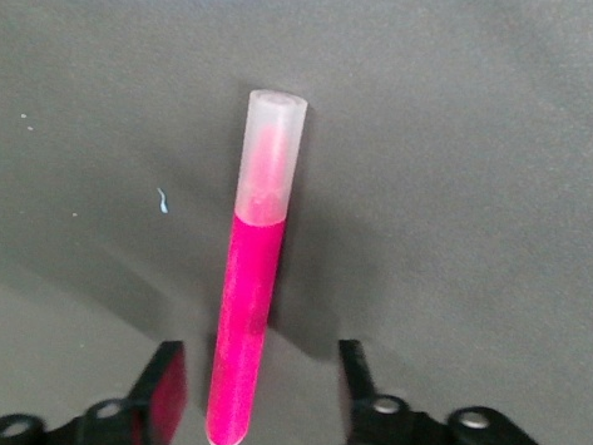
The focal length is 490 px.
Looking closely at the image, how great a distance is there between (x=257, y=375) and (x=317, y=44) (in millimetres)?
117

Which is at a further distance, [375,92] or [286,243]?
[286,243]

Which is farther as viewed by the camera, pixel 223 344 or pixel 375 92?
pixel 223 344

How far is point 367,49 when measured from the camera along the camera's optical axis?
0.408ft

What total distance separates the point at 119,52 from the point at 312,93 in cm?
5.6

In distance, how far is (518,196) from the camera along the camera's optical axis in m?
0.134

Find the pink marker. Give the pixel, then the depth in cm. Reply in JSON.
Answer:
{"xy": [250, 316], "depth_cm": 15.4}

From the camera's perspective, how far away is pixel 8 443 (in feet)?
0.339

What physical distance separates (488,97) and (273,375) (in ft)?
0.385

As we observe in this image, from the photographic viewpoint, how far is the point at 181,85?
13.7 cm

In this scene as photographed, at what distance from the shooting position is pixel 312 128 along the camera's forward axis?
0.136 meters

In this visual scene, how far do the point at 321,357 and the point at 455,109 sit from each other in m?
0.094

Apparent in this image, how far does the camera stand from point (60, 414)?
20.6 centimetres

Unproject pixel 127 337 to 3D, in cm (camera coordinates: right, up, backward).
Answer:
(-6.3, -4.3, -18.1)

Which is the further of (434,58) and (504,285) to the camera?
(504,285)

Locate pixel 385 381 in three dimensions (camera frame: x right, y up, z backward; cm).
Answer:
(3.1, -5.5, -17.0)

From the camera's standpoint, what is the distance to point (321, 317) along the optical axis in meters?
0.163

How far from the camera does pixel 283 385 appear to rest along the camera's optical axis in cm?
17.8
